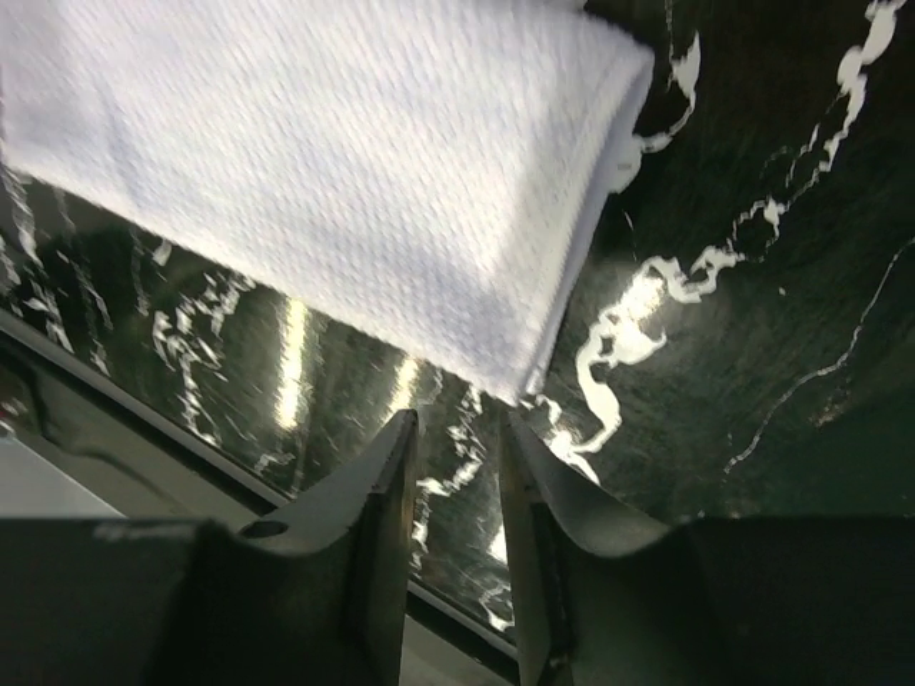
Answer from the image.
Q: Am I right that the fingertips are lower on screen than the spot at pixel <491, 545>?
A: no
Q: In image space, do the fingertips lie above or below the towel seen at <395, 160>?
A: below
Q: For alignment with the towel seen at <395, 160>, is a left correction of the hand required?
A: yes
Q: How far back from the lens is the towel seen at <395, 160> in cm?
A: 17.9 cm
